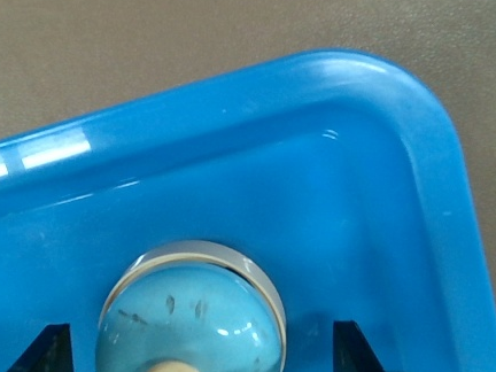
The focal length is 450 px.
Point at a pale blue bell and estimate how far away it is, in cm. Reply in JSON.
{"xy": [192, 335], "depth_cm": 12.3}
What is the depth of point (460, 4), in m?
0.143
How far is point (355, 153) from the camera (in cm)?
14.5
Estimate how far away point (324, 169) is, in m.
0.149
